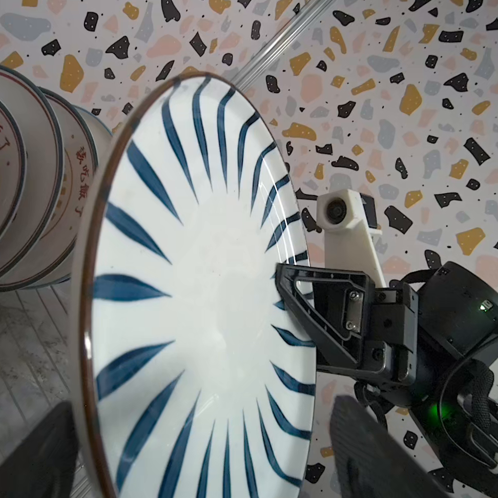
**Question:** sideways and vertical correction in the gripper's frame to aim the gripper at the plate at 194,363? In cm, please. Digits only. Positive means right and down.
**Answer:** [-0.4, 2.3]

